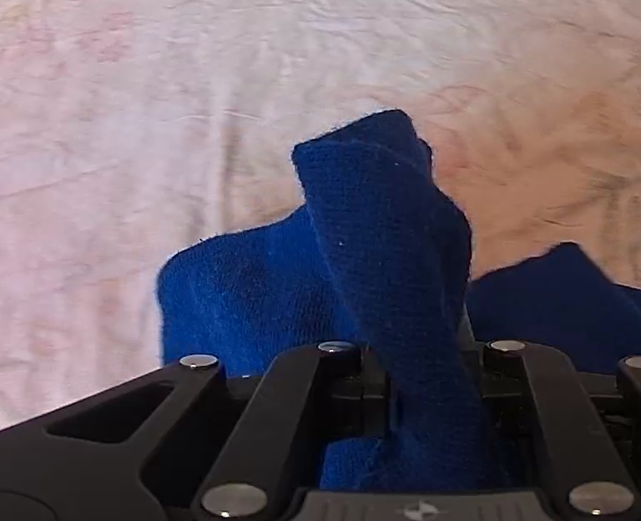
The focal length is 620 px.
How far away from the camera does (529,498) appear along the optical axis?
61mm

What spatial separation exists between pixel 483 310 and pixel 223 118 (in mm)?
191

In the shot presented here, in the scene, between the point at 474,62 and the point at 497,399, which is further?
the point at 474,62

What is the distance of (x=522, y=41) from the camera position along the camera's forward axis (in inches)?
15.08

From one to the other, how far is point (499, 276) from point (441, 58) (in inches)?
6.95

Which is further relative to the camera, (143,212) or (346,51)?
(346,51)

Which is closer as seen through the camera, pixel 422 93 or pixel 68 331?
pixel 68 331

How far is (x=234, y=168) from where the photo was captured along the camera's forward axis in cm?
33.1

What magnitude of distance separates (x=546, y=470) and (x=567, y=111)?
31.9cm

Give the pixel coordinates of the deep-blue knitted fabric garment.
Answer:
(394,246)

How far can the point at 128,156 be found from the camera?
1.124ft

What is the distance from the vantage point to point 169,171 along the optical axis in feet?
1.093

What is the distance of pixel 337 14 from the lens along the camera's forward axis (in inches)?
16.24

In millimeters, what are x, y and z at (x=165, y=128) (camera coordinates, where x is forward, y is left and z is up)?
(352, 92, 74)

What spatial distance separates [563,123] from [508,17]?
114 mm

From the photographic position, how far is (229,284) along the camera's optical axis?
0.816 ft

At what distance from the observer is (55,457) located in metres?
0.072

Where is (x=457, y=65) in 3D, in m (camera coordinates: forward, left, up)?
(0.371, -0.085, 0.122)
